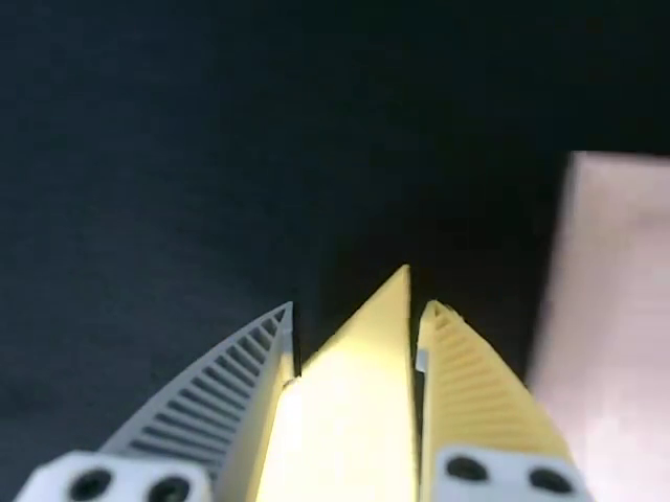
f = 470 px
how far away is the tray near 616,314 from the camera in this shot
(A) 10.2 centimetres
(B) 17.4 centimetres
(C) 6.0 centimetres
A
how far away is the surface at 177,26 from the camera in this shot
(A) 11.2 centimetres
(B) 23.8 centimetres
A
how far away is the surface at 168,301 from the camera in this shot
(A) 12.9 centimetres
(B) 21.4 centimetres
A
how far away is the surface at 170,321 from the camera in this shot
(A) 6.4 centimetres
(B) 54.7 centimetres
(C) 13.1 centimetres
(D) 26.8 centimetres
C
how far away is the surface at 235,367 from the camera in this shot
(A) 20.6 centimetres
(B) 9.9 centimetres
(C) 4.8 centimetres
B
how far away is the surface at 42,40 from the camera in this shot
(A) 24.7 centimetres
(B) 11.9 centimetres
B
